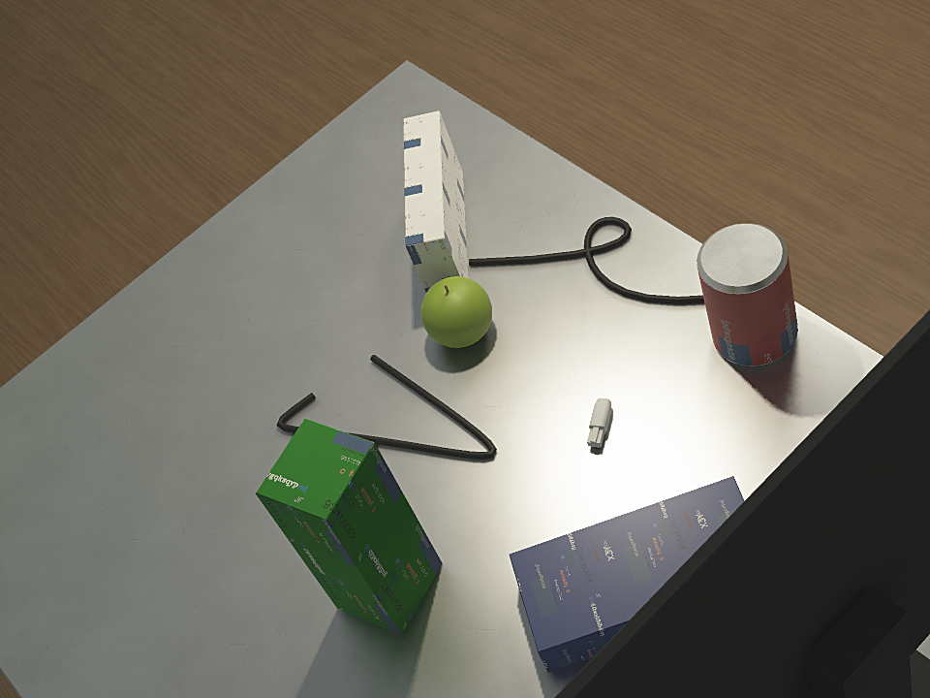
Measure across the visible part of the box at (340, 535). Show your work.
Actual size ~ 9.6 cm
Edges: (304, 561), (401, 492)
Size in pixels = sqrt((401 - 304)**2 + (561 - 492)**2) = 119 px
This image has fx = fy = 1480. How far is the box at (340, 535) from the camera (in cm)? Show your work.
Depth = focal length * actual size / size in pixels = 1480 * 9.6 / 119 = 119.4 cm
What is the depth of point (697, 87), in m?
2.396
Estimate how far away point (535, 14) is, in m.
2.606
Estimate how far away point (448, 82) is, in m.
2.558
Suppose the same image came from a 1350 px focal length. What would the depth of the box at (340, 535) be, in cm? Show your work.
Depth = focal length * actual size / size in pixels = 1350 * 9.6 / 119 = 108.9 cm
